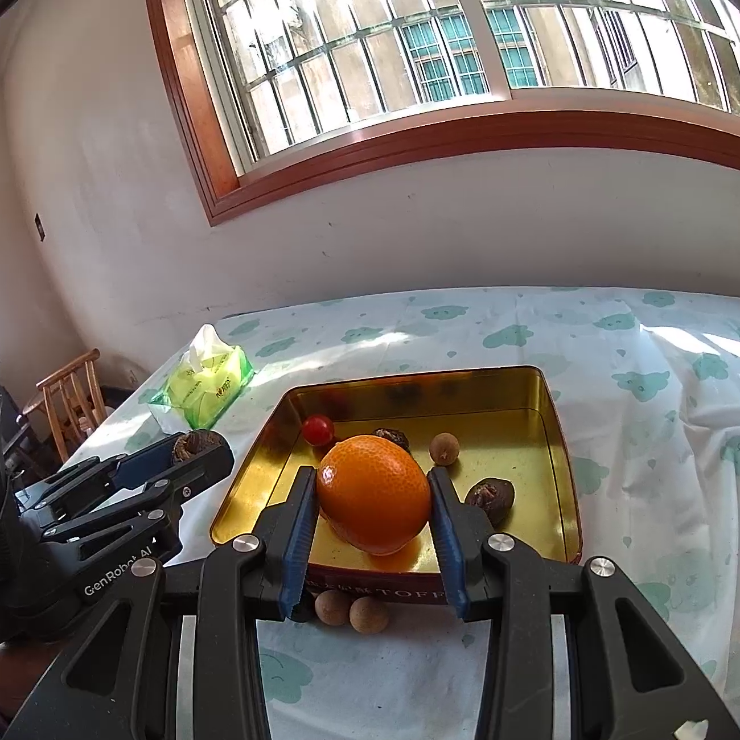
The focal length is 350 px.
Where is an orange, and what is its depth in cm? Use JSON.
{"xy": [373, 501], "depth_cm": 10.0}
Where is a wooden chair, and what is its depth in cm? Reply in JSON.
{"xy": [71, 398], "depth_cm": 98.8}
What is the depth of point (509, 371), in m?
0.28
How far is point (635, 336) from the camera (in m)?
0.33
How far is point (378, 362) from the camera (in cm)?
43.2
